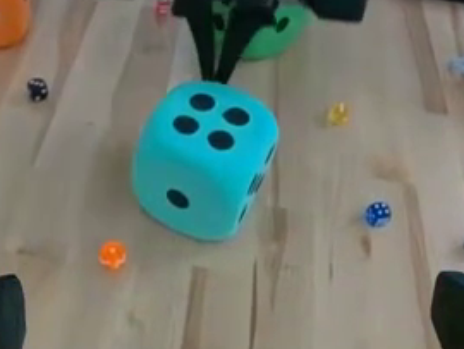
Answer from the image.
A robot must reject the incorrect claim about distance to the camera. Which does it reject: the teal die at pixel (203, 155) is nearer or the bright green die at pixel (287, 31) is nearer?
Answer:
the bright green die is nearer
From the camera's view, would pushing the tiny blue die at pixel (378, 214) on its right side make it slide toward the teal die at pixel (203, 155)?
Answer:
yes
If you stood behind the lens, would the teal die at pixel (203, 155) be on your right compared to the tiny blue die at pixel (378, 214)?
Answer:
no
If the image is covered over from the bottom upward, is the bright green die at pixel (287, 31) hidden before the tiny blue die at pixel (378, 214)?
Answer:
no
